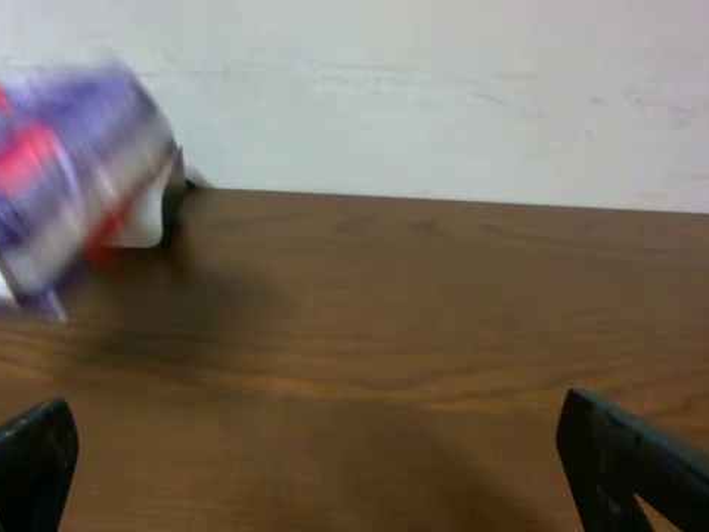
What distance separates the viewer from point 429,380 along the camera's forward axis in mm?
336

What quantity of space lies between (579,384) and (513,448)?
81 mm

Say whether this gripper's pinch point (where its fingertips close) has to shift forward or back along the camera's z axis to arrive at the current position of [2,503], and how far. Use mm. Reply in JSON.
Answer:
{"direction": "back", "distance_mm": 29}

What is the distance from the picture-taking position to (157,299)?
39.7 cm

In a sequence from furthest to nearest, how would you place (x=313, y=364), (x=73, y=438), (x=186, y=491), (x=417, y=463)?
(x=313, y=364) → (x=417, y=463) → (x=186, y=491) → (x=73, y=438)

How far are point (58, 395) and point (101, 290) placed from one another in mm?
123

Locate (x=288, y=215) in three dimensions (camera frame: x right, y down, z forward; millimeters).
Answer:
(-76, -58, 543)

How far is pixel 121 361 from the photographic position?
333 mm

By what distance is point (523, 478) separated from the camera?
278 mm

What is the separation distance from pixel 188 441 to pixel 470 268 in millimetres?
297

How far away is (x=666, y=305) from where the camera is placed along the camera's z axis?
0.430 m

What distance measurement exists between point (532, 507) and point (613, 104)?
445mm

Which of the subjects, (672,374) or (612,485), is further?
(672,374)

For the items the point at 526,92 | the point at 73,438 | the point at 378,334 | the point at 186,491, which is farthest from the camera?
the point at 526,92

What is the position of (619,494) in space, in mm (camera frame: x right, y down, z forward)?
(45, 39, 85)

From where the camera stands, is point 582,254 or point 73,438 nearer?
point 73,438

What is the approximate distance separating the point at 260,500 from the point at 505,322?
237mm

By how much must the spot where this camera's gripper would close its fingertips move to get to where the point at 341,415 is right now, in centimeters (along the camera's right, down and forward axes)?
(0.1, 6.1, 21.1)

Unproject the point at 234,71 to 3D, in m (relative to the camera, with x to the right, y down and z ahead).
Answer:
(-0.134, -0.215, 0.518)

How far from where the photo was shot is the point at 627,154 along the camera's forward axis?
1.852 ft

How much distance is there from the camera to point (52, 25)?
491mm

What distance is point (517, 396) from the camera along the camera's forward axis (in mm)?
330

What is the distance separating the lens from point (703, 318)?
16.40 inches

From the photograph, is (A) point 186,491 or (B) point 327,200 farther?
(B) point 327,200

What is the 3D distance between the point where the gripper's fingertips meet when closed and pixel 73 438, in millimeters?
45

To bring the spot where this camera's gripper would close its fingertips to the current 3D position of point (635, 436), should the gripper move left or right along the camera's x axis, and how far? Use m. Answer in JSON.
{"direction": "right", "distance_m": 0.052}

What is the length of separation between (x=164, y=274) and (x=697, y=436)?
0.414 metres
